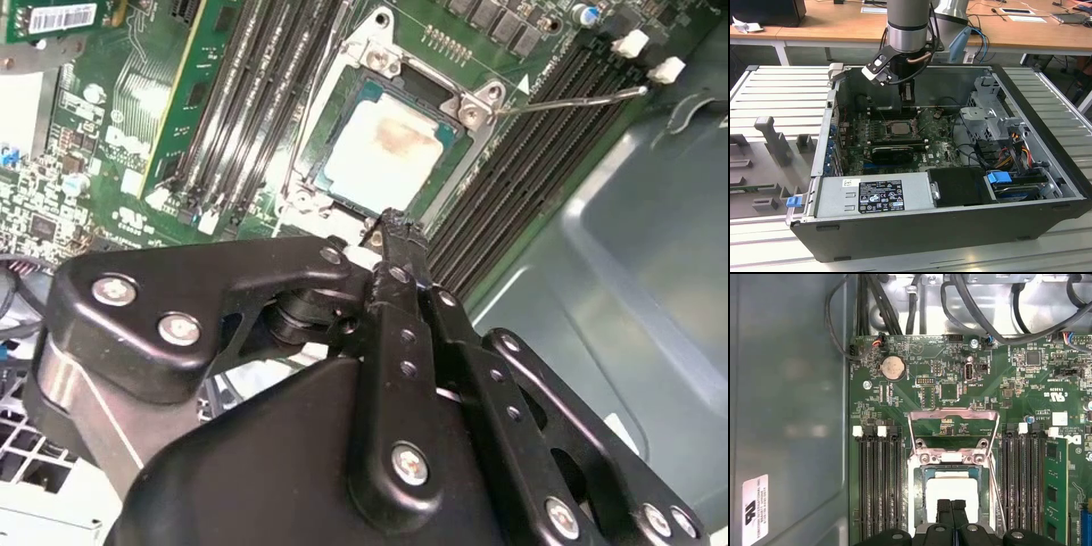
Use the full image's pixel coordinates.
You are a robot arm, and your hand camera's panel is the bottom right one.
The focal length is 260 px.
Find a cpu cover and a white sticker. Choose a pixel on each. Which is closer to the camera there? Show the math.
Cpu cover: at (953, 415), depth ≈ 22.5 cm
White sticker: at (755, 512), depth ≈ 11.9 cm
Comparison: 11.9 < 22.5
Answer: white sticker
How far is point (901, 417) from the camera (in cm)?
22.8
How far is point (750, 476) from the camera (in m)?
0.116
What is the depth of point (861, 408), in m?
0.229
